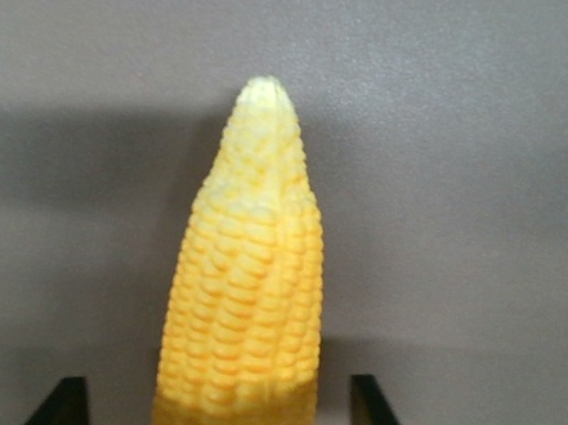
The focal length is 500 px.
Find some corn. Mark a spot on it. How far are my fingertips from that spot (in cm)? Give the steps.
Where the fingertips would meet: at (220, 388), depth ≈ 16.4 cm
Corn: at (233, 405), depth ≈ 11.9 cm
Ahead = object depth - fingertip depth = 11.9 - 16.4 = -4.5 cm
Right of the fingertips ≈ 0.6 cm
Down from the fingertips ≈ -1.2 cm
Total distance = √(ahead² + right² + down²) = √((-4.5)² + 0.6² + (-1.2)²) = 4.7 cm
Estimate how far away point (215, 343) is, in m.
0.12
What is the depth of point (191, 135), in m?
0.15
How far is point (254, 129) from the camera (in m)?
0.12
